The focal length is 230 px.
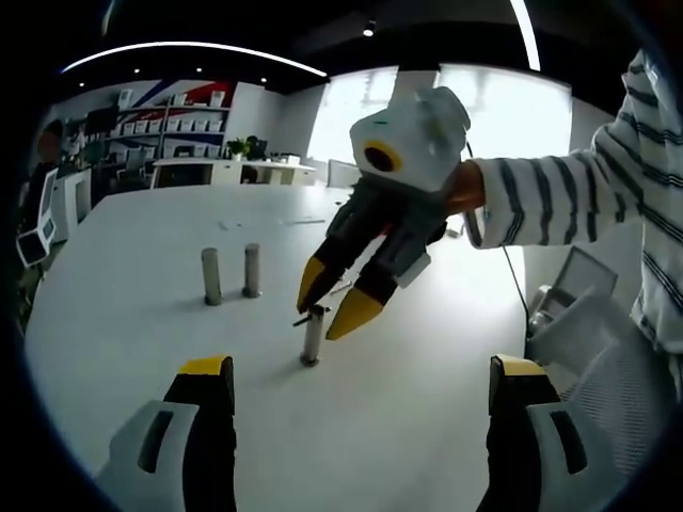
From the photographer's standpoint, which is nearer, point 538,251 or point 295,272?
point 295,272

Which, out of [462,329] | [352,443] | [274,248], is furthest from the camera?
[274,248]

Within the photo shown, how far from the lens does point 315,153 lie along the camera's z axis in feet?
13.136

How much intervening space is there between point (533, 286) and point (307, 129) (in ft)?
15.329

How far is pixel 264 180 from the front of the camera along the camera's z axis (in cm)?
377.5

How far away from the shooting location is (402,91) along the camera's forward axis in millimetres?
2427

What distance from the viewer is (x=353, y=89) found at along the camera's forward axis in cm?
315.2

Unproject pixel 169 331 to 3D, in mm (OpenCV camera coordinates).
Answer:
(-194, 76, 162)

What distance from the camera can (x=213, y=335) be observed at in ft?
0.607

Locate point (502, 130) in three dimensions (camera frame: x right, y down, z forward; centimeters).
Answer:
(162.0, -141.1, 176.8)

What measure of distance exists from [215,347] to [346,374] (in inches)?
5.16

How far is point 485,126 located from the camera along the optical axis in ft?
6.221

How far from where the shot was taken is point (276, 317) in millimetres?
240

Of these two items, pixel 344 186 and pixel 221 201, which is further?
pixel 344 186

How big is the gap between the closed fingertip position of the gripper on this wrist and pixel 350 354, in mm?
110

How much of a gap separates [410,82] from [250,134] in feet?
13.023

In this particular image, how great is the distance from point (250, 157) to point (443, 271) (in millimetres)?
3853

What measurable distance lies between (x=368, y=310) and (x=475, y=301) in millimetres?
331

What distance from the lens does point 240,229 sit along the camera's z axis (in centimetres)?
44.3

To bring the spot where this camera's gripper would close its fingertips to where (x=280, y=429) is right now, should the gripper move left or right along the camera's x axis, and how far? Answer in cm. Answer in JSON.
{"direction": "left", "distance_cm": 6.0}

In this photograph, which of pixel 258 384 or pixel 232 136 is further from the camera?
pixel 232 136

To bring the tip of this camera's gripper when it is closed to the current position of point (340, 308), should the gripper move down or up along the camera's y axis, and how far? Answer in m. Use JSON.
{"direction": "up", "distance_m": 0.021}

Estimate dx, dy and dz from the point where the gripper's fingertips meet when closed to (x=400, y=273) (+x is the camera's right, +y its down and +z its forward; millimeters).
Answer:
(30, -47, 46)

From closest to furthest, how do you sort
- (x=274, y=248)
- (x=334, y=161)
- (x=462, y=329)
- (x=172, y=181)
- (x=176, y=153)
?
(x=462, y=329) → (x=274, y=248) → (x=334, y=161) → (x=172, y=181) → (x=176, y=153)

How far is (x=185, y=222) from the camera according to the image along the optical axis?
40.6 centimetres

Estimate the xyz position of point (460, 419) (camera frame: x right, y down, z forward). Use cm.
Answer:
(10.1, 15.5, 15.5)

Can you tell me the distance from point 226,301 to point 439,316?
30.0 centimetres
